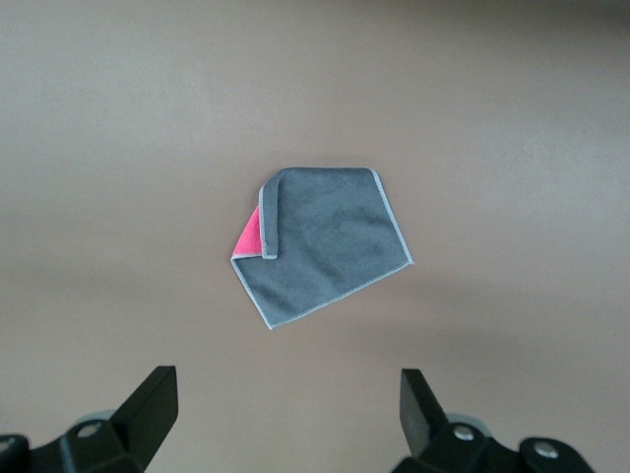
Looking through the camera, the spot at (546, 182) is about 537 mm away.
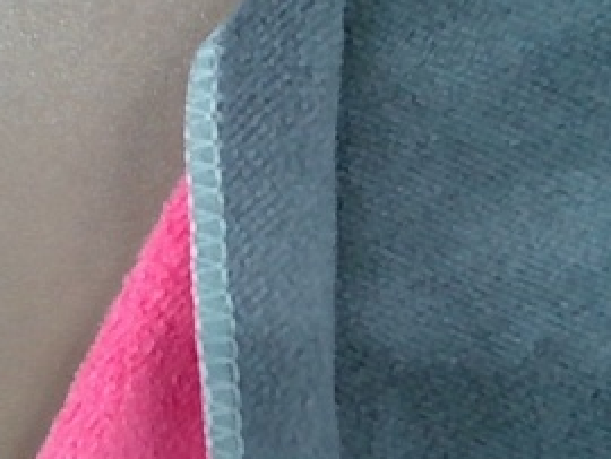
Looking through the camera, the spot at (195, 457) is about 160 mm away.
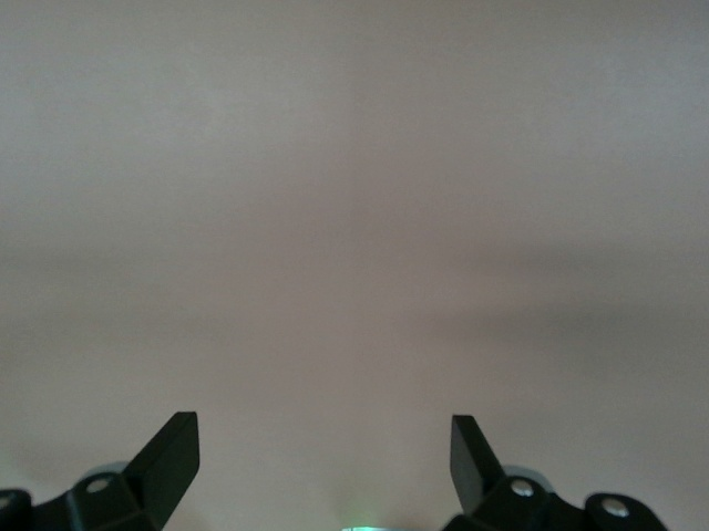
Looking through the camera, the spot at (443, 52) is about 486 mm away.
